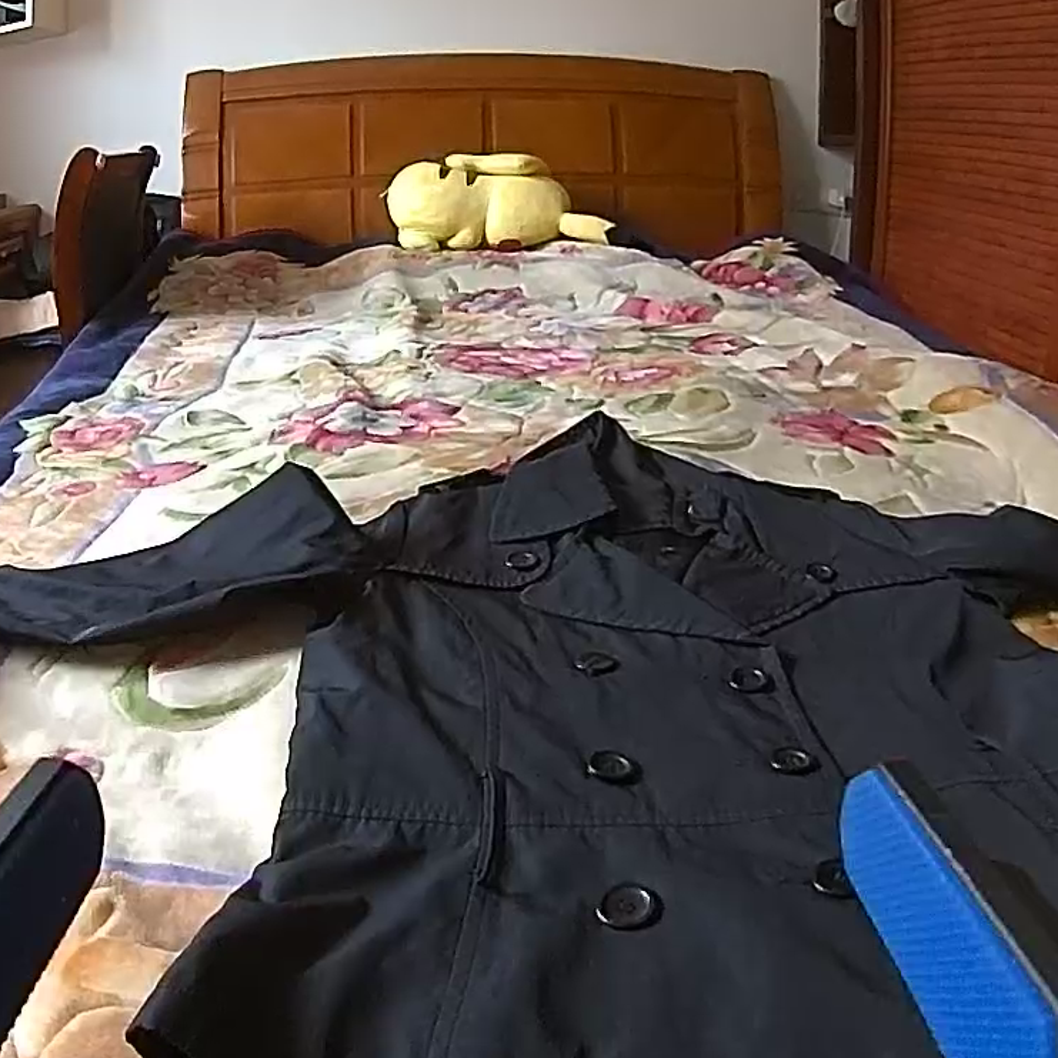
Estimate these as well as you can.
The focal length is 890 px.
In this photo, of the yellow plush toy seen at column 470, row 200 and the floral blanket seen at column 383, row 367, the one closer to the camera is the floral blanket.
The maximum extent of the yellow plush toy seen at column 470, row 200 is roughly 38.0 centimeters.
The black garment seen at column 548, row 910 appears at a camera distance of 32.0 centimeters.
